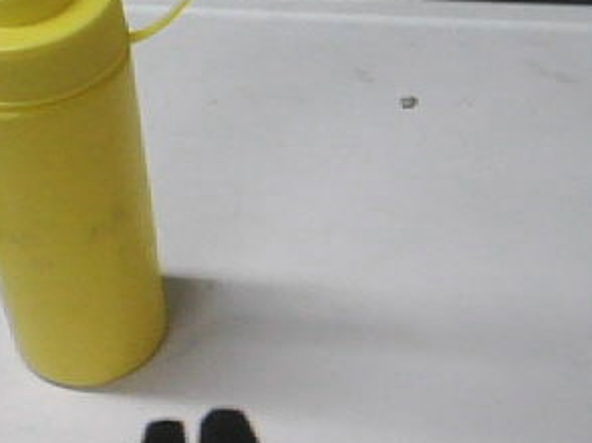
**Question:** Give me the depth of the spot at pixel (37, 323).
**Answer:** 358 mm

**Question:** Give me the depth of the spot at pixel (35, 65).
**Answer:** 275 mm

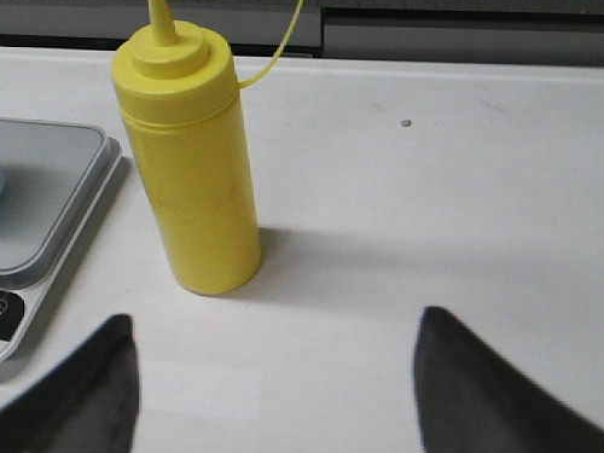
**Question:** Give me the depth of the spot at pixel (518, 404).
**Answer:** 82 mm

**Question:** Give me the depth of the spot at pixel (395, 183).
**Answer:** 458 mm

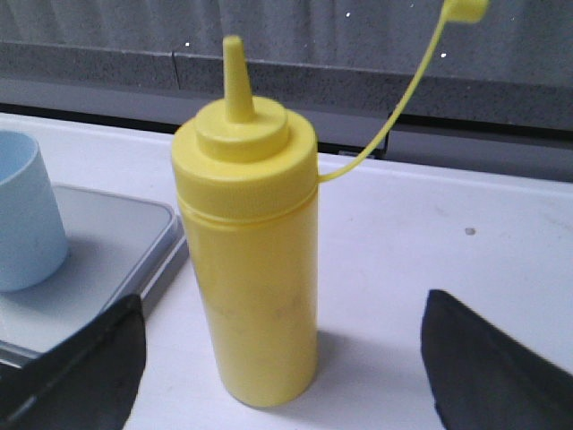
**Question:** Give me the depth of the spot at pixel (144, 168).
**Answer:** 466 mm

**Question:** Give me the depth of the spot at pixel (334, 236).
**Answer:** 375 mm

